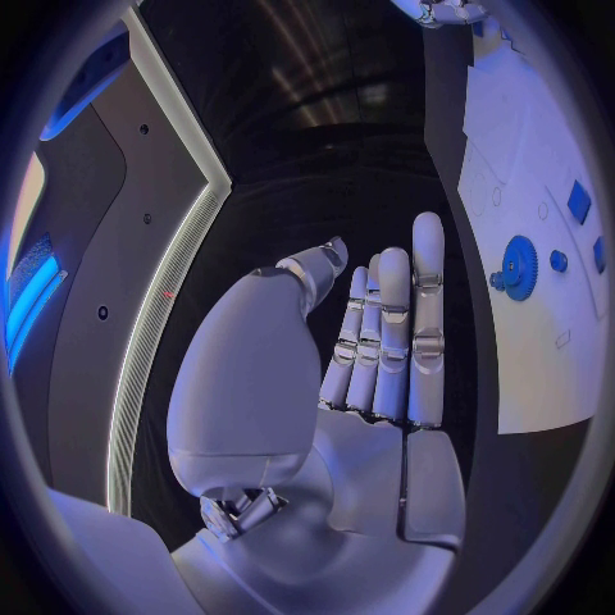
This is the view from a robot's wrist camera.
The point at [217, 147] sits 1475 millimetres from the camera.
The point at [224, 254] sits 1163 millimetres from the camera.
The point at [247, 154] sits 1435 millimetres from the camera.
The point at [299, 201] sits 1048 millimetres from the camera.
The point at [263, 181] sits 1341 millimetres from the camera.
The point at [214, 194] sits 1507 millimetres from the camera.
